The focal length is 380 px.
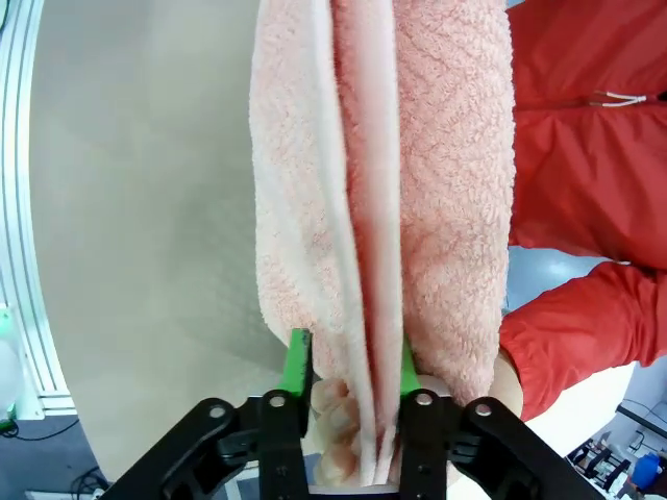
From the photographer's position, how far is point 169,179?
458 millimetres

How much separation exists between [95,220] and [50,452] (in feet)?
5.435

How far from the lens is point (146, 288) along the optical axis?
474 millimetres

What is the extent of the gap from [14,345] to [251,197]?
21.66 inches

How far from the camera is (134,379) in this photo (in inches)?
19.33

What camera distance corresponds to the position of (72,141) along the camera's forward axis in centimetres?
39.4

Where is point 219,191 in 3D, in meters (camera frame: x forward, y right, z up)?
(0.486, -0.155, 0.089)

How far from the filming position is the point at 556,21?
1.126 ft

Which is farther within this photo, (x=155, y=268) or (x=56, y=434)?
(x=56, y=434)

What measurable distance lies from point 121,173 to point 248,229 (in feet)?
0.634

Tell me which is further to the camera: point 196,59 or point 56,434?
point 56,434

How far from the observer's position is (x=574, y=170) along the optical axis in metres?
0.361

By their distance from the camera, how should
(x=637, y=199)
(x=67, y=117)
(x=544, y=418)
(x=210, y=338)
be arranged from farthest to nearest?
(x=544, y=418) → (x=210, y=338) → (x=67, y=117) → (x=637, y=199)

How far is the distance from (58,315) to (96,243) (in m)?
0.124

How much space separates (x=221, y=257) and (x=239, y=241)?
1.33 inches

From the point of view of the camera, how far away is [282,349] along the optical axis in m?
0.567

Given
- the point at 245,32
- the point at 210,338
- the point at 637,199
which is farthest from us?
the point at 210,338

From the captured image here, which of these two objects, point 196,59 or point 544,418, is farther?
point 544,418

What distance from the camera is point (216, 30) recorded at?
432 mm

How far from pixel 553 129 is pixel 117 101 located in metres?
0.546

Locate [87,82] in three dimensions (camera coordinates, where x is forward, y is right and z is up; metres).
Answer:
(0.383, -0.327, 0.231)

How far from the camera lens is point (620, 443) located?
2995 mm

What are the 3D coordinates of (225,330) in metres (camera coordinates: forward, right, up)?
(0.530, -0.159, -0.107)
